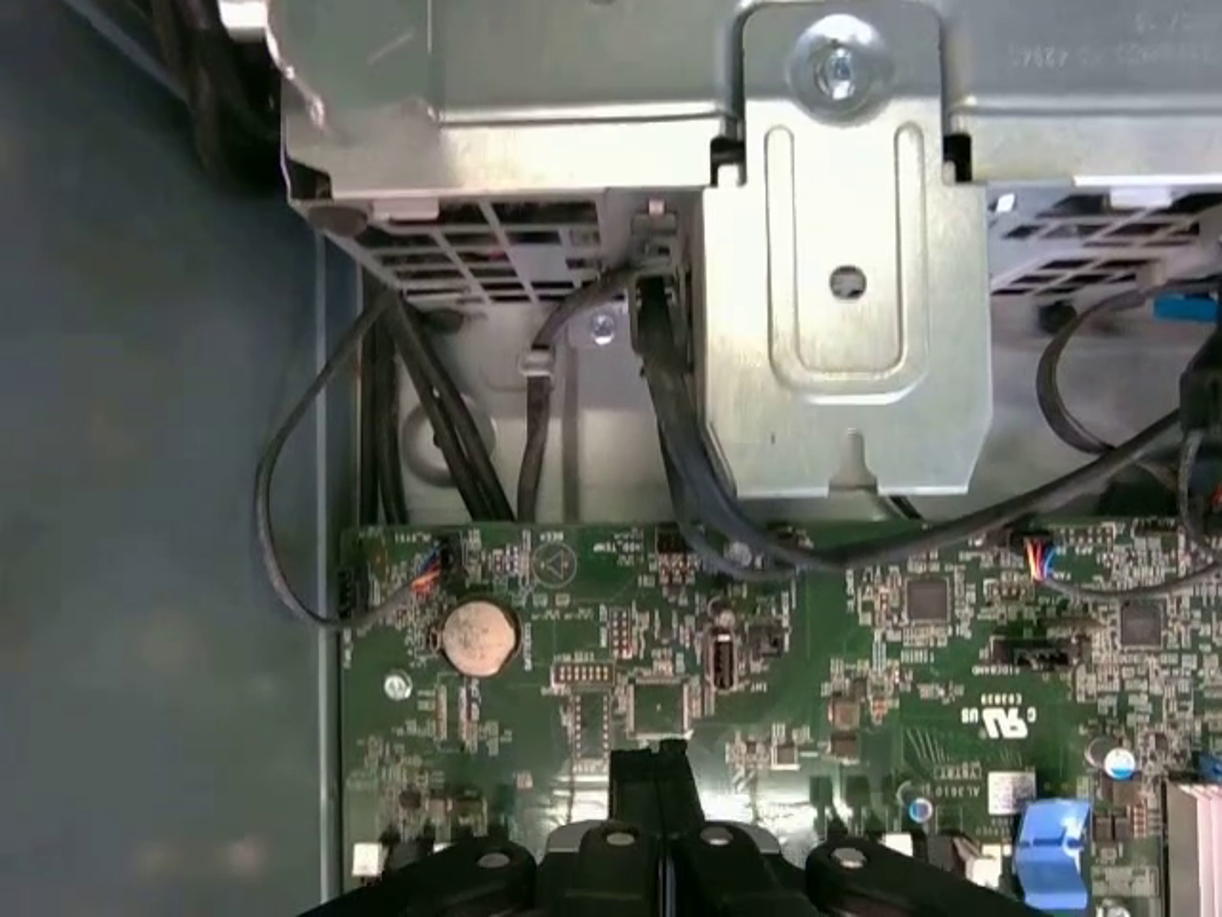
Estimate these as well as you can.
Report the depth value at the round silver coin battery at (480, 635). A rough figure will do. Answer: I'd estimate 0.20m.
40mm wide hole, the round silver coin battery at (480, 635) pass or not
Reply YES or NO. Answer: YES
